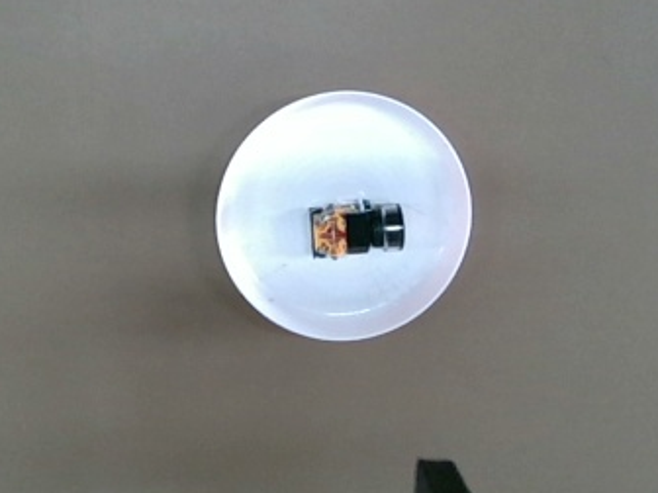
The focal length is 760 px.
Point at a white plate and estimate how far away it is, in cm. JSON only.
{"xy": [333, 145], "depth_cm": 55.5}
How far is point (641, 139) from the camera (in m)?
0.560
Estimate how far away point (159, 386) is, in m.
0.589
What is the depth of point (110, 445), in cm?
59.7
